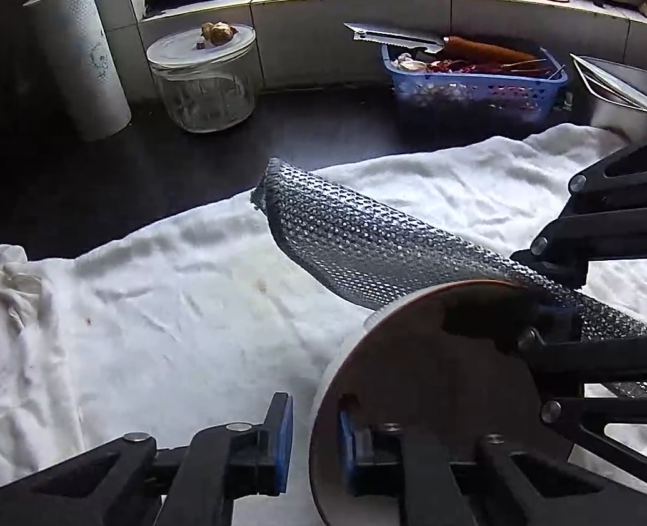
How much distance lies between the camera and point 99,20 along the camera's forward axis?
0.405m

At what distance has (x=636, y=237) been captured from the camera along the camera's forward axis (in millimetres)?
126

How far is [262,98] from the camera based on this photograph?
0.477 metres

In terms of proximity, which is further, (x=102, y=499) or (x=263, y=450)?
(x=263, y=450)

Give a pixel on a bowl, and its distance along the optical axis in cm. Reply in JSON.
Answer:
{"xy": [431, 375], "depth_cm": 16.4}

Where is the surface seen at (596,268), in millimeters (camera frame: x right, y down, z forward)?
(180, 1, 271)

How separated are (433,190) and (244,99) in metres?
0.207

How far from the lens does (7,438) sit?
8.47 inches

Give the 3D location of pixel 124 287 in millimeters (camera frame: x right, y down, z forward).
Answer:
(-137, 16, 303)

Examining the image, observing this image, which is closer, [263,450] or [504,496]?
[504,496]

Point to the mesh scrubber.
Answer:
(367, 244)

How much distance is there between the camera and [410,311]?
157mm

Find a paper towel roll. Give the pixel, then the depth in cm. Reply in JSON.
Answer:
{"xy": [80, 57], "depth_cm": 39.9}

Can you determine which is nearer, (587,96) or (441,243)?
(441,243)

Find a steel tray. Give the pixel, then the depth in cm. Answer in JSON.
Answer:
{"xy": [631, 91], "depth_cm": 34.9}

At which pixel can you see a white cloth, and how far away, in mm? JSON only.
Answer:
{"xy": [167, 313], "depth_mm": 284}

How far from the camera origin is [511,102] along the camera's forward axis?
0.379m

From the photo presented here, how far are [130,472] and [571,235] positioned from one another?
0.151m

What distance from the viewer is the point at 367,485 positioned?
0.093 m

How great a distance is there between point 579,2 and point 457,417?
477mm

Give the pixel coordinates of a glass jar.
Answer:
(201,81)

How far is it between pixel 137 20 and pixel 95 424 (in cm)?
42.8

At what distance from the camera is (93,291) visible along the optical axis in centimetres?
30.3
